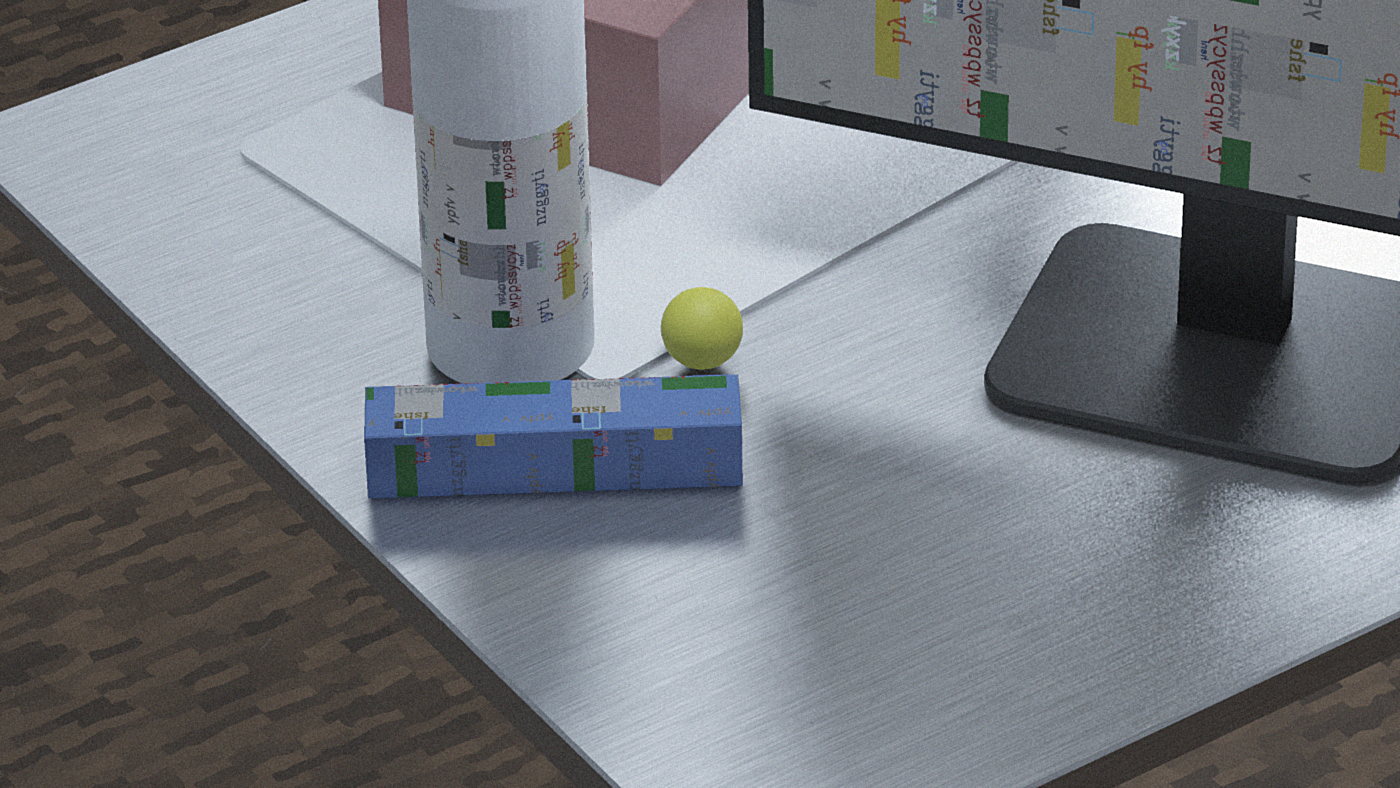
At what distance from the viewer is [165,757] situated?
372.2 centimetres

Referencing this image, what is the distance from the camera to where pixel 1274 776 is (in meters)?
3.69

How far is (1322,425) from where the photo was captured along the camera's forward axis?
8.970 ft

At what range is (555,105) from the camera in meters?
2.69

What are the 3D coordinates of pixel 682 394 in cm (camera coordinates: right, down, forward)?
(-0.9, 0.0, 271.4)

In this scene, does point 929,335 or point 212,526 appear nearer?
point 929,335

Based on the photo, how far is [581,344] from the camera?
9.151ft

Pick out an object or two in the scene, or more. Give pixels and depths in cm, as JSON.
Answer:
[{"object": "ball", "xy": [701, 328], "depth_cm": 276.4}]

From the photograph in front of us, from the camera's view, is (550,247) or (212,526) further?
(212,526)

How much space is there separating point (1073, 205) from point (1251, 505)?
27.7cm

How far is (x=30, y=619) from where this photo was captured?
12.619 ft

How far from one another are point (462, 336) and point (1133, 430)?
1.137 feet

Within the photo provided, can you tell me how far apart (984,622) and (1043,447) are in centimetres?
14.5

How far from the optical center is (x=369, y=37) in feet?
10.03

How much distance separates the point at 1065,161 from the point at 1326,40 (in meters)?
0.17

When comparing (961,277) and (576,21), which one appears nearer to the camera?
(576,21)

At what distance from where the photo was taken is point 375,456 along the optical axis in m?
2.70

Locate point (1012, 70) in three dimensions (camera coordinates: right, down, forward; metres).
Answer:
(0.159, -0.164, 2.739)
